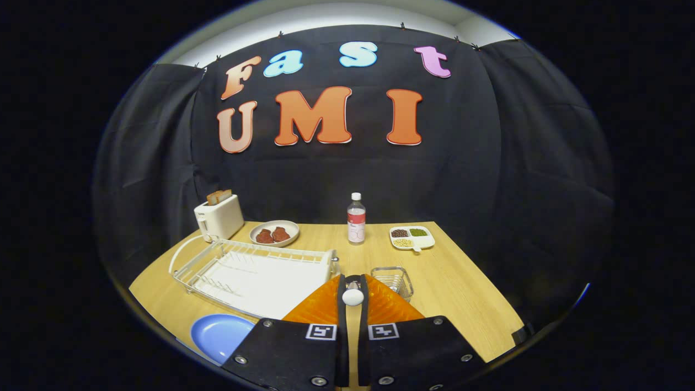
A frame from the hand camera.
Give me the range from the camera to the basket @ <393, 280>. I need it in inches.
13.3 inches.
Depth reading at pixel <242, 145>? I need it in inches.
30.2 inches.
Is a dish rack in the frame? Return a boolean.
True
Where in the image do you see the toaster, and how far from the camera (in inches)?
<218, 216>, 20.9 inches
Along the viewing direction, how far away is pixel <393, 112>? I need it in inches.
26.5 inches.
